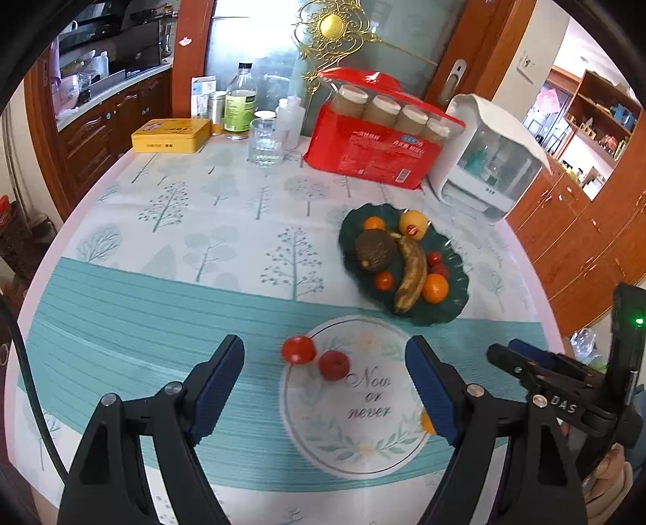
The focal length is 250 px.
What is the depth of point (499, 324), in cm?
38.1
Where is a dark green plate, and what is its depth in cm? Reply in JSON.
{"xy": [454, 301], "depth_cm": 35.6}
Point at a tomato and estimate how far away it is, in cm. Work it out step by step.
Position in the image: (298, 349)
Endpoints: (280, 353), (315, 347)
Apparent span = √((315 - 280)² + (353 - 347)²) = 36 px
Actual span ≈ 3.7 cm
Depth = focal length × actual span / apparent span = 250 × 3.7 / 36 = 25.7 cm
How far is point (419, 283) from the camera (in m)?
0.326
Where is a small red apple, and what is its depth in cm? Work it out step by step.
Position in the image: (333, 364)
Endpoints: (317, 365), (350, 365)
Apparent span = 350 - 317 = 33 px
Actual span ≈ 3.4 cm
Depth = focal length × actual span / apparent span = 250 × 3.4 / 33 = 25.8 cm
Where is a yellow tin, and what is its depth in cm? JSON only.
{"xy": [172, 135], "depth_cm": 40.5}
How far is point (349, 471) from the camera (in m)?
0.202
